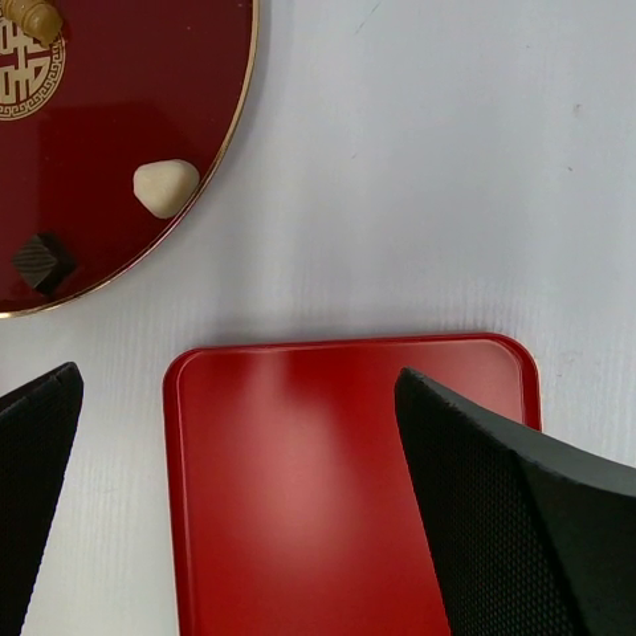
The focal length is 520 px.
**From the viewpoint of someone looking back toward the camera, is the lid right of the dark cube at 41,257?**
No

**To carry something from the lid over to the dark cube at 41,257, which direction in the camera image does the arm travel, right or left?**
Left

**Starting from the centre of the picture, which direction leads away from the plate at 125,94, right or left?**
Right

